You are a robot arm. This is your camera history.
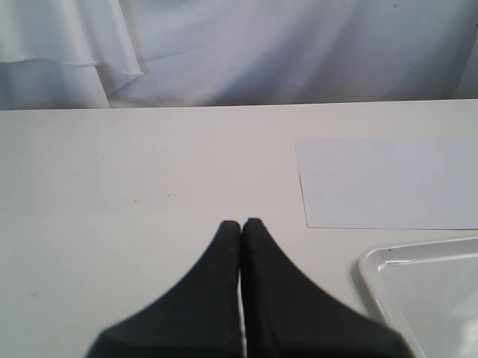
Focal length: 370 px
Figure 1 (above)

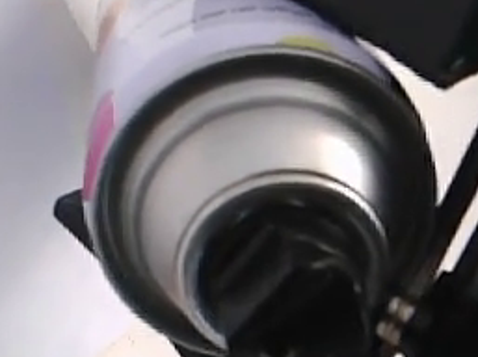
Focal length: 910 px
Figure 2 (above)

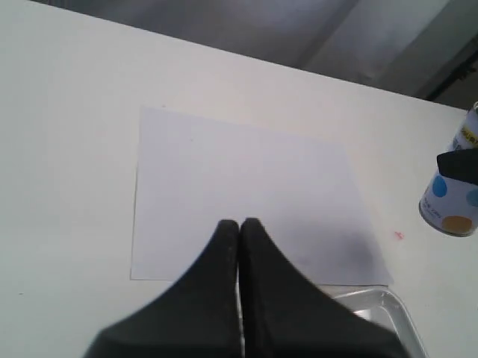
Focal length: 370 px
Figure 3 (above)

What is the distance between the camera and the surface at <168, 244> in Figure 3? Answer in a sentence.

The z-distance from the camera to the surface at <168, 244> in Figure 3 is 390 millimetres.

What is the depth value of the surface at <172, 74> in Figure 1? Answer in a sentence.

The z-distance from the camera to the surface at <172, 74> in Figure 1 is 921 millimetres.

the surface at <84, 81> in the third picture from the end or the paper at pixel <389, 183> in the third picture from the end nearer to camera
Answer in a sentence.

Out of the surface at <84, 81> in the third picture from the end and the paper at pixel <389, 183> in the third picture from the end, closest to the camera is the paper at pixel <389, 183> in the third picture from the end.

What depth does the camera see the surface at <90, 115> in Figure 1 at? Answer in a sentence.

The camera sees the surface at <90, 115> in Figure 1 at a depth of 741 millimetres.

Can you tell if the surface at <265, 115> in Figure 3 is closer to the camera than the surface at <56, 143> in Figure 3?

no

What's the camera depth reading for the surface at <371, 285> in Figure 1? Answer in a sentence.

The surface at <371, 285> in Figure 1 lies at roughly 340 millimetres from the camera.

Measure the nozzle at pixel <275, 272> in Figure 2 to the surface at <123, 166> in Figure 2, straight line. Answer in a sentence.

The estimated distance from the surface at <123, 166> in Figure 2 to the nozzle at pixel <275, 272> in Figure 2 is 31 millimetres.

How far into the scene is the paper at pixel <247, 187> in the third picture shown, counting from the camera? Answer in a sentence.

The estimated depth of the paper at pixel <247, 187> in the third picture shown from the camera is 473 millimetres.

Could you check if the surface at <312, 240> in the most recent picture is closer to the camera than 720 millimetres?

yes

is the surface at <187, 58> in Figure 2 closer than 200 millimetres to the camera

yes

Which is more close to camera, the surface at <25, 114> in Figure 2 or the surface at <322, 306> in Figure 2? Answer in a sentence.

Looking at the surface at <25, 114> in Figure 2 and the surface at <322, 306> in Figure 2, the camera sits closer to the surface at <322, 306> in Figure 2.

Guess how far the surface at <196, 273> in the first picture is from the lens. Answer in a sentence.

In camera coordinates, the surface at <196, 273> in the first picture has a depth of 82 millimetres.

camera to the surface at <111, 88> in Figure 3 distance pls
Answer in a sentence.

The surface at <111, 88> in Figure 3 lies at roughly 484 millimetres from the camera.

